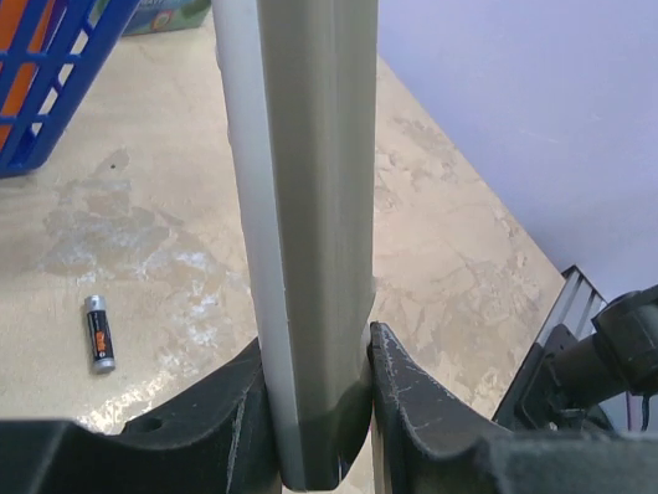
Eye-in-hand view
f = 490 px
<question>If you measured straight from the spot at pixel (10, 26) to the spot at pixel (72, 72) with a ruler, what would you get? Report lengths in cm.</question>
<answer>4.0</answer>
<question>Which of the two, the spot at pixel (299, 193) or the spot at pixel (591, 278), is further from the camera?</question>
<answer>spot at pixel (591, 278)</answer>
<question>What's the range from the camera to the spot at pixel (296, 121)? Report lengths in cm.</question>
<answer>6.6</answer>
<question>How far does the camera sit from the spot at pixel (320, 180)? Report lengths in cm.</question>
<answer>7.1</answer>
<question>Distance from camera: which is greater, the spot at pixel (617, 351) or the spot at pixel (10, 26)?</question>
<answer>spot at pixel (617, 351)</answer>
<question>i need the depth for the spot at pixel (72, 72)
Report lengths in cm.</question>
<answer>24.2</answer>
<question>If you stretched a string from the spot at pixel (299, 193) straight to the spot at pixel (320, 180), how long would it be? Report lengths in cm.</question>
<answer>0.4</answer>
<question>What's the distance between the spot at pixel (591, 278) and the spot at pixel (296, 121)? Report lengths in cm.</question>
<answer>78.6</answer>
